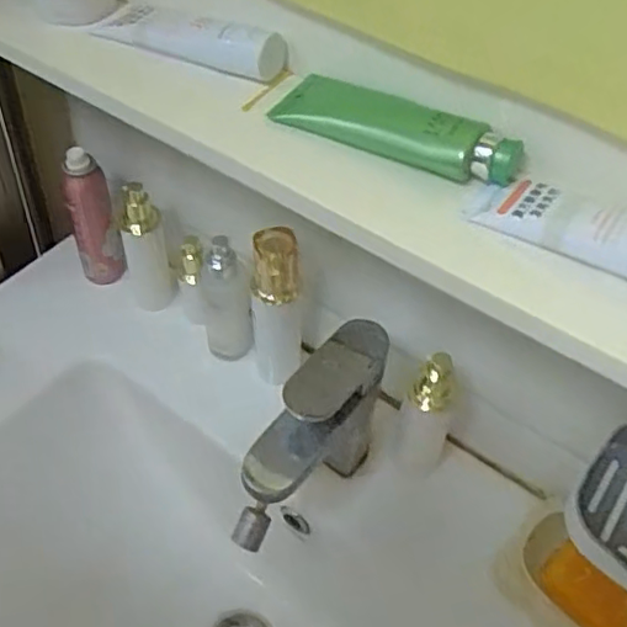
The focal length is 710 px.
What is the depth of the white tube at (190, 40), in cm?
52.2
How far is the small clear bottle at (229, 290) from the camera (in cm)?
66.6
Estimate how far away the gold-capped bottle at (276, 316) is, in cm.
65.2
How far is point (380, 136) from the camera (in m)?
0.429
